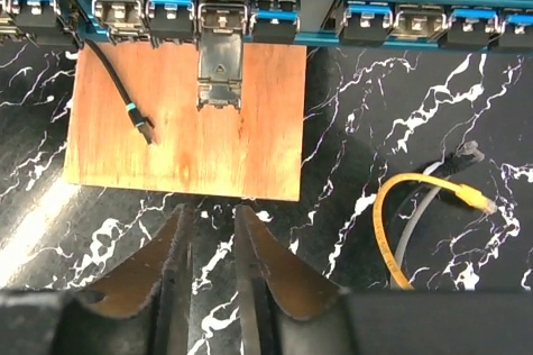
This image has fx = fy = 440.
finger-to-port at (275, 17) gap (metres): 0.067
